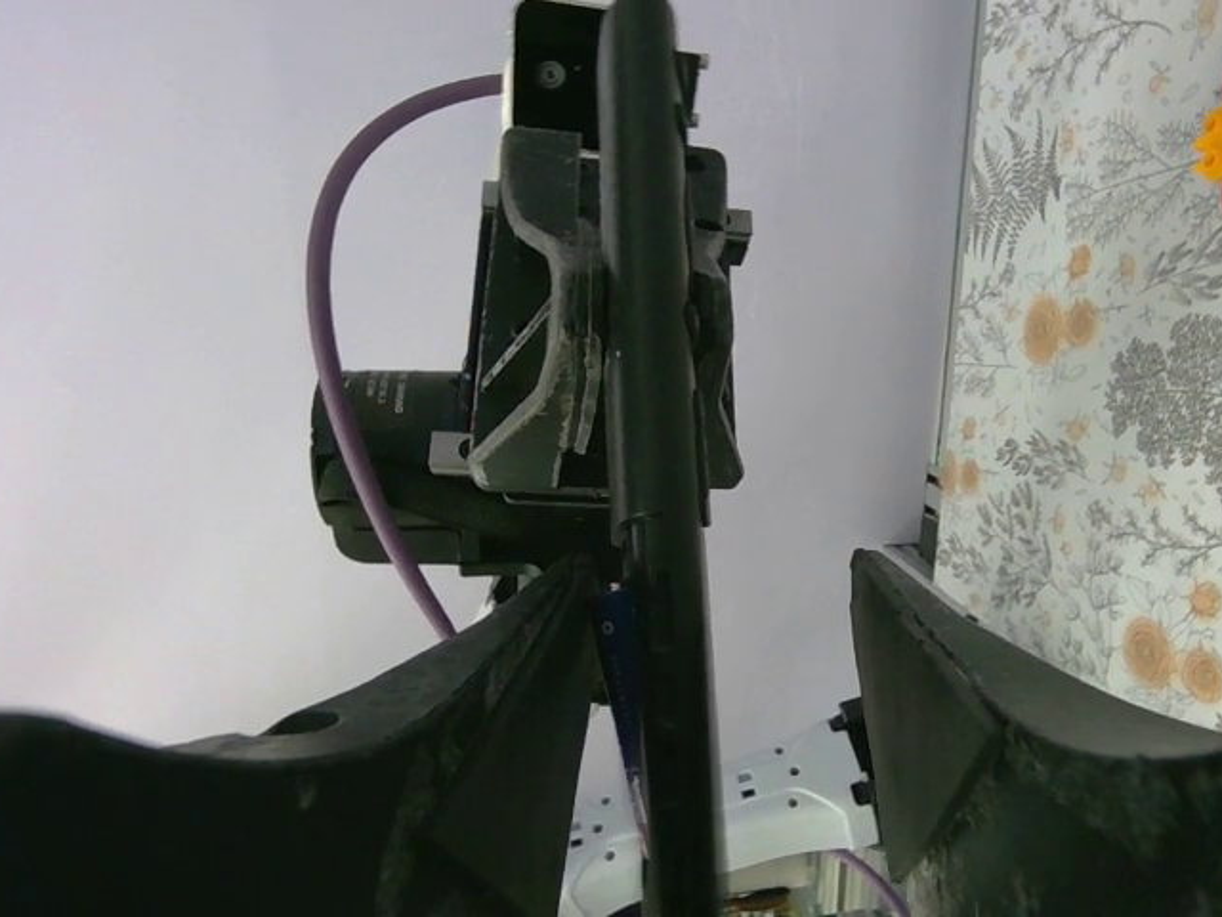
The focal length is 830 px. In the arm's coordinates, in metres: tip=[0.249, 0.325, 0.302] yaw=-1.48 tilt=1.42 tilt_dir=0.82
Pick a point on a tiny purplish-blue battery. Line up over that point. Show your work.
Tiny purplish-blue battery: pixel (613, 640)
Going straight down, the gripper lands: right of the image
Error right in the image: about 0.025 m (measured parallel to the ground, though from here the point appears left of the landing spot)
Error up in the image: about -0.006 m
Image right, in the arm's axes = (cos(yaw), sin(yaw)) = (cos(-1.48), sin(-1.48)) = (0.091, -0.996)
Image up, in the arm's axes = (-sin(yaw), cos(yaw)) = (0.996, 0.091)
Move = error right * image right + error up * image up = 0.025 * (0.091, -0.996) + (-0.006) * (0.996, 0.091) = (-0.004, -0.025) m
New position = tip + move = (0.249, 0.325) + (-0.004, -0.025) = (0.245, 0.300) m
Distance to move = sqrt((-0.004)^2 + (-0.025)^2) = 0.025 m
Lined up already (within 0.02 m)? 0.025 >= 0.02, so no
